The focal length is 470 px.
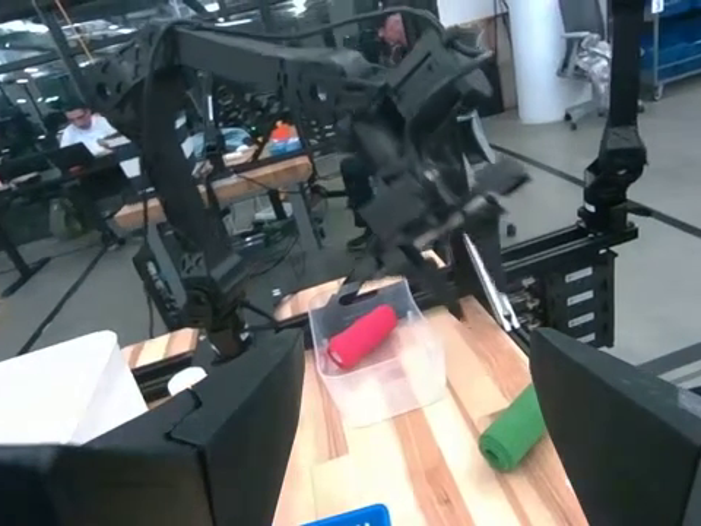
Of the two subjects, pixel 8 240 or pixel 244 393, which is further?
pixel 8 240

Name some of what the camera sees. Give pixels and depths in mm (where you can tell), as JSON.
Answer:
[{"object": "clear tray", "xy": [395, 383]}, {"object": "red stick", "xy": [361, 333], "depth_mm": 627}]

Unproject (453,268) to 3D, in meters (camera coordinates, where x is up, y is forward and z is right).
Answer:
(-0.008, 0.713, 0.158)

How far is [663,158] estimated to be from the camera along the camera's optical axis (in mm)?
3124

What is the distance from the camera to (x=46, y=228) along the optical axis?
4.078 meters

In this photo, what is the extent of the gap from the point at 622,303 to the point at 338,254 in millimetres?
1487

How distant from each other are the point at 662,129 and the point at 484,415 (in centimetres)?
418.2

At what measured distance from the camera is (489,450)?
16.98 inches

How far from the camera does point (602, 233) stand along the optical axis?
0.731 m

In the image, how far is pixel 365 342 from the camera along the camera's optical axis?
623 mm

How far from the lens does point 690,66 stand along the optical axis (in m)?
4.201

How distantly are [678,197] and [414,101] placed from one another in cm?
284.3

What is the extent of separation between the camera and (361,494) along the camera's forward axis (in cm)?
44.7

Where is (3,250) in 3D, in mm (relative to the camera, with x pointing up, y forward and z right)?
(101, 4051, -2844)

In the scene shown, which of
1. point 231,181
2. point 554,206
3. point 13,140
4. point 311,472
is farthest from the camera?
point 13,140

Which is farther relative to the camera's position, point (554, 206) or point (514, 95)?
point (514, 95)

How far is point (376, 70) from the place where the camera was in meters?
0.447

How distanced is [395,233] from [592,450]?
34.3 centimetres
